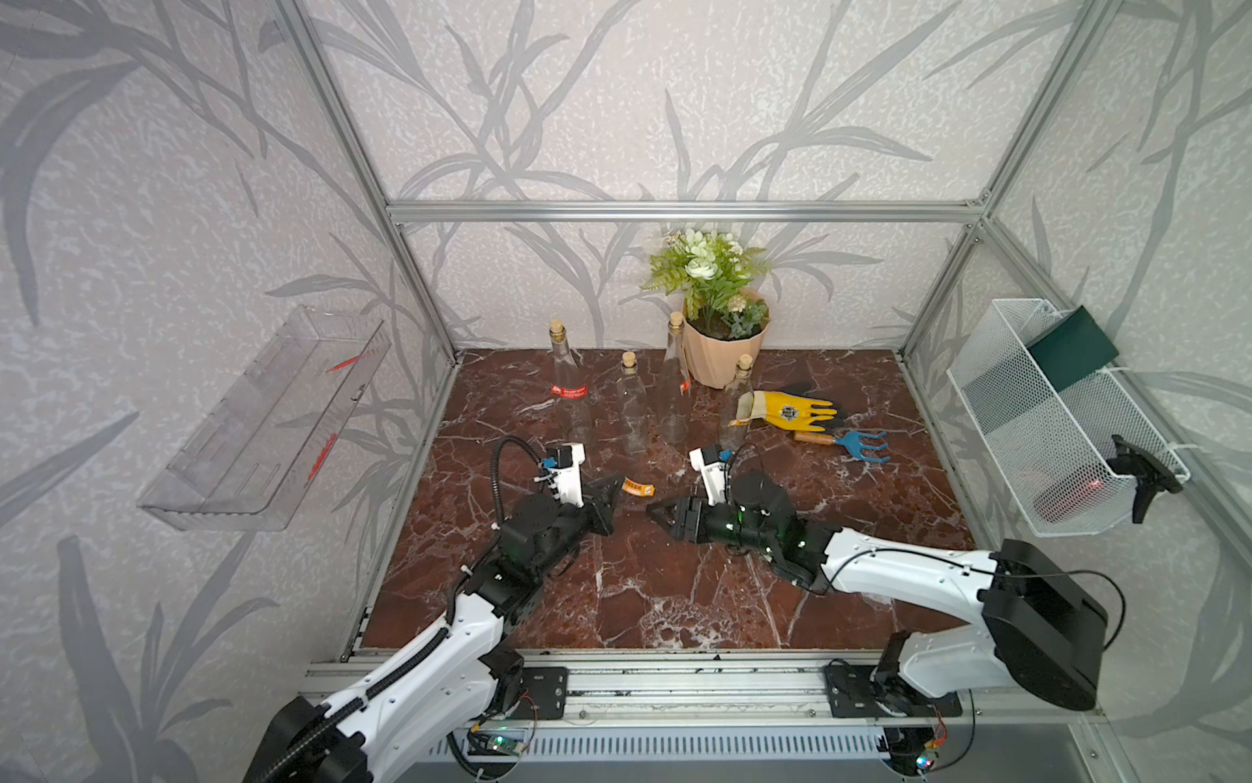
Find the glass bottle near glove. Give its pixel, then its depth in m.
(738, 397), 1.075 m
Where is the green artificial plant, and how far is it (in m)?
(712, 273), 0.958 m
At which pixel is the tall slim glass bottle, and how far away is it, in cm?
(675, 397), 101.1 cm
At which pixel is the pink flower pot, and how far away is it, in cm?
(711, 361), 106.5 cm
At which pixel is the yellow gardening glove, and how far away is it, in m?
(778, 409), 1.094 m
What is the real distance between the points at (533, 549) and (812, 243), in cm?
84.7
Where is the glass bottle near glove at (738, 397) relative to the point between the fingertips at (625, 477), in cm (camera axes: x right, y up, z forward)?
23.2, 12.7, 29.3
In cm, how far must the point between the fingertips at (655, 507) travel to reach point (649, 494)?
3.3
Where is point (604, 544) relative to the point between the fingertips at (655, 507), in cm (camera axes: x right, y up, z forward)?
-9.8, -10.3, 13.9
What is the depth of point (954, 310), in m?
1.10
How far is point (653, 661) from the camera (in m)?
0.80
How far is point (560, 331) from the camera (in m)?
0.82
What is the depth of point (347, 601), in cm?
88.3
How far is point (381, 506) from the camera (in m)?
0.97
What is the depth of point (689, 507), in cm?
70.0
